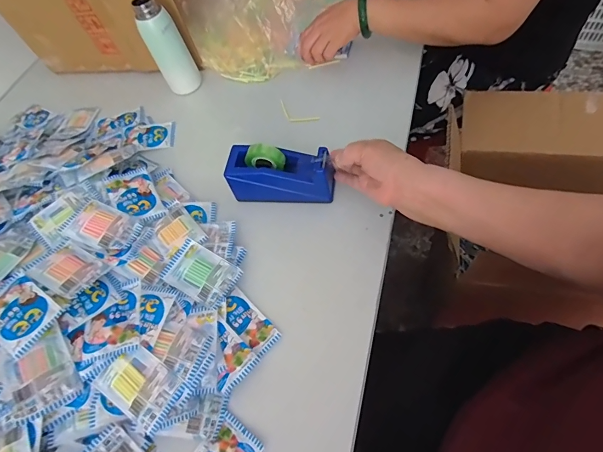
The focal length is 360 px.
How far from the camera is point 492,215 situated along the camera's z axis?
381mm

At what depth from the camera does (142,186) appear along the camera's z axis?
1.853 feet

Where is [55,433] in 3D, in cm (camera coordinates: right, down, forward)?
(-26.7, 22.6, 39.4)

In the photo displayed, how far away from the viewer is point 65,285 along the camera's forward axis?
1.495 ft

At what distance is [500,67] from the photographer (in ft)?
2.33

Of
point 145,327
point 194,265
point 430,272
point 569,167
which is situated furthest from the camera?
point 430,272

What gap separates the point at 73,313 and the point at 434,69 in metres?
0.78

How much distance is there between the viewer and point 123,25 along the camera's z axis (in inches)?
27.13

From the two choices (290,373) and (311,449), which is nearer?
(311,449)

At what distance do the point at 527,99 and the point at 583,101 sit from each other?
0.09 meters

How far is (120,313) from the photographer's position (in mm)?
451

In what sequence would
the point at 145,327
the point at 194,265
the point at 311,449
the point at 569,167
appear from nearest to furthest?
1. the point at 311,449
2. the point at 145,327
3. the point at 194,265
4. the point at 569,167

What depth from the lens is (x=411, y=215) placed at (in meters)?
0.44

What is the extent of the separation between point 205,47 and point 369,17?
32.4 centimetres

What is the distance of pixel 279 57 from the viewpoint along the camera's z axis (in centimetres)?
69.3

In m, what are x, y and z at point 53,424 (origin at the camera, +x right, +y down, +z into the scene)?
(-0.271, 0.217, 0.396)

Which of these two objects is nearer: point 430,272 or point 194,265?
point 194,265

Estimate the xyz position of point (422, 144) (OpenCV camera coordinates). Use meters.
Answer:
(0.269, -0.182, 0.805)

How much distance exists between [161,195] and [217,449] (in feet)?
1.22

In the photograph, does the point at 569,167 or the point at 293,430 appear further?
the point at 569,167

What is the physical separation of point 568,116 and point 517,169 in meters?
0.13

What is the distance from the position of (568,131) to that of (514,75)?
0.15m

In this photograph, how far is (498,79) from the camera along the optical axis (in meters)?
0.71
